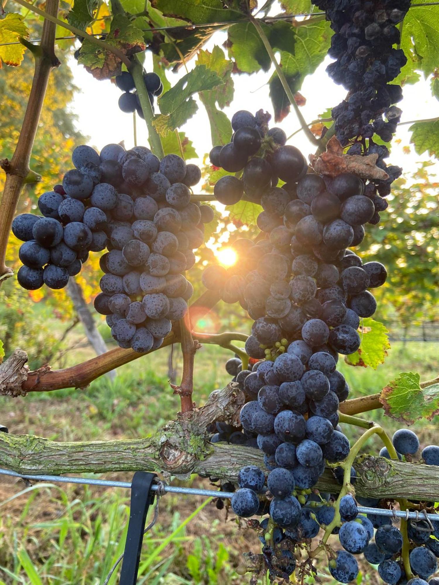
(1) Pick the nearer of the grape stem at (284, 82) and the leaf with brown spots at (346, 163). Reply in plain English.
Solution: Weighing the grape stem at (284, 82) against the leaf with brown spots at (346, 163) for camera distance, the nearer is the leaf with brown spots.
(2) Depth to the grape cluster at (128, 233), please. Reply in plain English.
Solution: The grape cluster at (128, 233) is at a depth of 23.8 centimetres.
(3) What's the depth of the grapevine leaf at (299, 62) in this frame? Reply in plain English.
Solution: Measured from the camera, the grapevine leaf at (299, 62) is 33.2 centimetres away.
(4) Say whether the single round grape at (287, 162) is located less than 30 centimetres from the camera that shot this. Write 1 for yes and 0 for no.
Solution: 1
(5) Compared with the spot at (219, 18), is the spot at (132, 164) farther from the camera? Write 1 for yes and 0 for no.
Solution: 0
